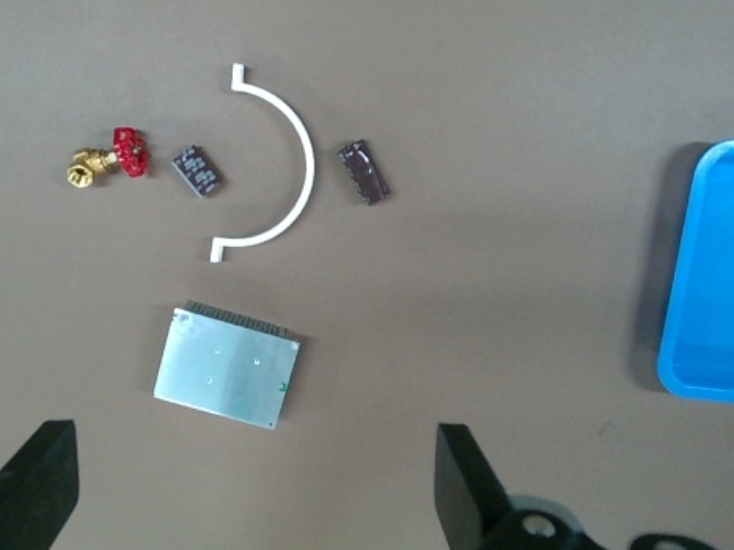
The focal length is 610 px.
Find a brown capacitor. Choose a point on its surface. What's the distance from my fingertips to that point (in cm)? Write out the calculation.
Where the fingertips would meet: at (256, 456), depth: about 16.4 cm
Brown capacitor: at (363, 173), depth: about 60.1 cm
Forward = object depth - fingertip depth = 60.1 - 16.4 = 43.7 cm
Right of the fingertips: about 7.9 cm
Down from the fingertips: about -11.4 cm
Total distance = sqrt(forward^2 + right^2 + down^2) = sqrt(43.7^2 + 7.9^2 + (-11.4)^2) = 45.8 cm
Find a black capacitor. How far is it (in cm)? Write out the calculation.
Position in the image: (198, 172)
Edge pixels: (182, 150), (213, 192)
Size in the image = sqrt((213 - 182)^2 + (192 - 150)^2) = 52 px
Real size: about 5.1 cm
Depth = focal length * real size / size in the image = 610 * 5.1 / 52 = 59.8 cm
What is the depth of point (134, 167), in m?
0.590
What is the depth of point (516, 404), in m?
0.656
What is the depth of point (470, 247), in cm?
63.2
